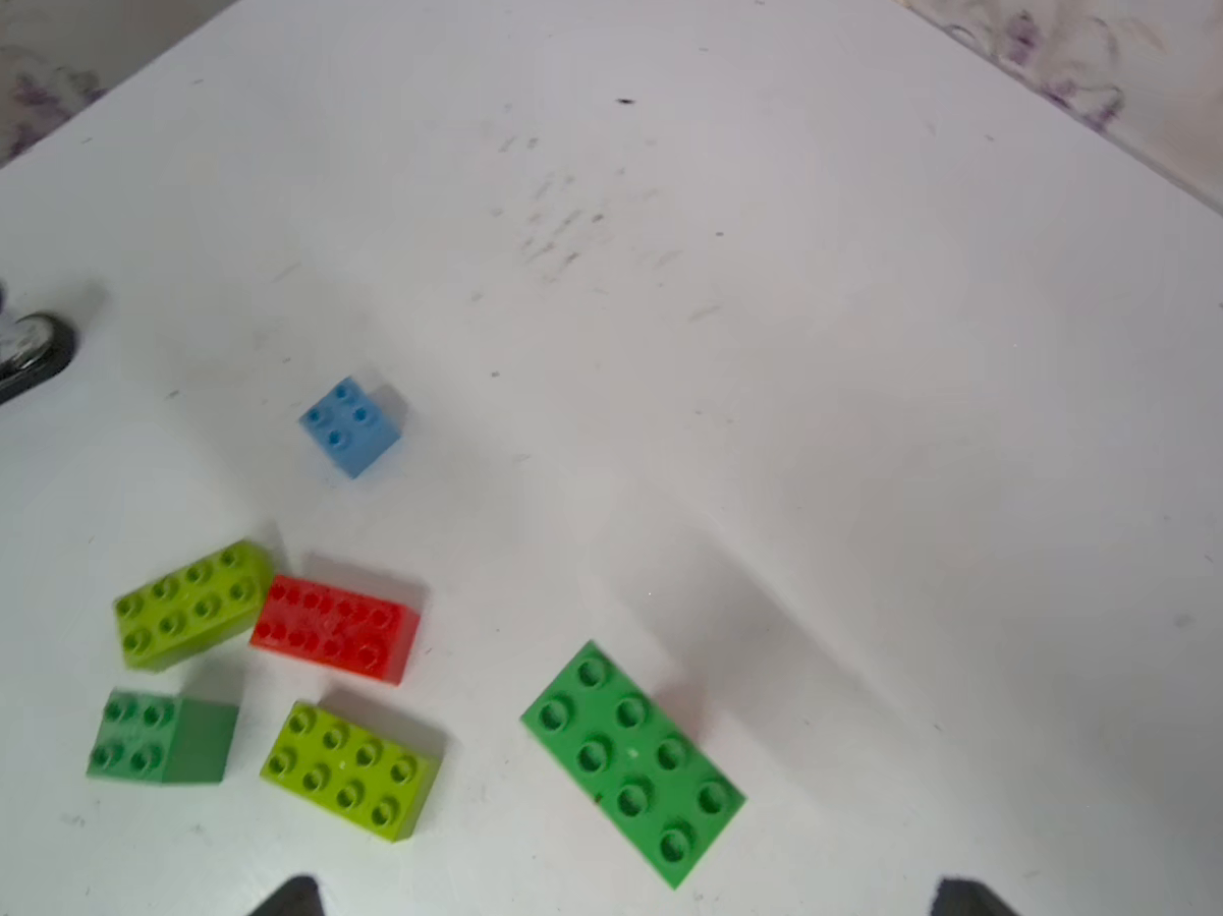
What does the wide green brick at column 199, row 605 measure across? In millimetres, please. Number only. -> 36
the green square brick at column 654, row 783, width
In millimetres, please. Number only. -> 32
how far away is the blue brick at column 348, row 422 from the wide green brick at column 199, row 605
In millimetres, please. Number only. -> 101
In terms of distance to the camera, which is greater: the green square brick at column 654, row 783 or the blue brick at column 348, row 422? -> blue brick
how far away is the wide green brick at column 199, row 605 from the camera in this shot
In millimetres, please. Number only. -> 305
